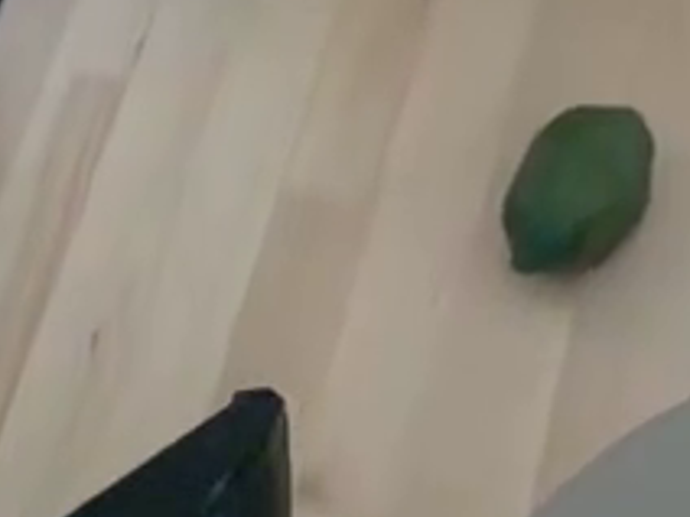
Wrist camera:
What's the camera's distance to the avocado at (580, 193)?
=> I'd say 394 mm.
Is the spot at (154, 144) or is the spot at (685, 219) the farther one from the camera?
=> The spot at (154, 144), I'd say.
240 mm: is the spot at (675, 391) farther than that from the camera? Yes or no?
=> yes
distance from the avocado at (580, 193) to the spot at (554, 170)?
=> Close to 14 mm.
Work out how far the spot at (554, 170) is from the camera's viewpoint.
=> I'd estimate 399 mm.
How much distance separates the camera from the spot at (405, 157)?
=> About 464 mm.
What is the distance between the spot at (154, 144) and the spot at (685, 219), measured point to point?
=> 245 mm or so.
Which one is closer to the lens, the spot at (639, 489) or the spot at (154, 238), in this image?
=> The spot at (639, 489), it seems.
